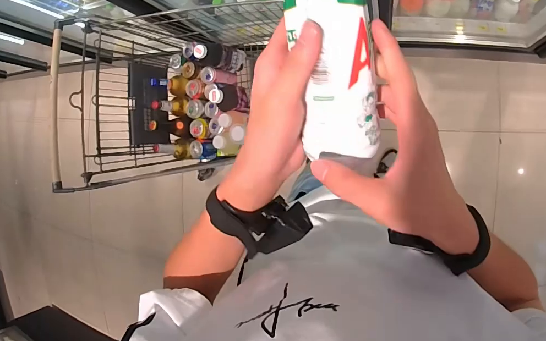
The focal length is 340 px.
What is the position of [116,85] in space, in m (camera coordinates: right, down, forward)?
(-0.470, -0.232, 0.903)

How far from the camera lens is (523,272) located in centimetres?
30.8

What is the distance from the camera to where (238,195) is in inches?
11.60

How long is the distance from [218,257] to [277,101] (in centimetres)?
19.4

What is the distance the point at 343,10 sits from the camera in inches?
7.97

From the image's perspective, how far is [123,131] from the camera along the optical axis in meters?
0.930

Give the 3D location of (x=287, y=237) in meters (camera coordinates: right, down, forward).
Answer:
(0.013, 0.064, 0.320)

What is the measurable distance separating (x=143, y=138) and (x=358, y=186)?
0.888 m

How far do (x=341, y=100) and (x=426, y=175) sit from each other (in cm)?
8.1

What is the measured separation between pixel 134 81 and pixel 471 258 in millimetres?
981

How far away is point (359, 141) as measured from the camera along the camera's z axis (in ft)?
0.811

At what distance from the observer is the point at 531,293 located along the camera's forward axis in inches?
11.77

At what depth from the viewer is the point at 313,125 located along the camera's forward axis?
0.829ft

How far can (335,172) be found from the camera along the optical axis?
231 millimetres

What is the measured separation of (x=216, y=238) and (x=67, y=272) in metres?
2.384

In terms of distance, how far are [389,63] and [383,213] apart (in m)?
0.105

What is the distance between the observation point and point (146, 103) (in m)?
0.986

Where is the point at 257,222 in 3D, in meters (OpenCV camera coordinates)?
(-0.015, 0.049, 0.319)
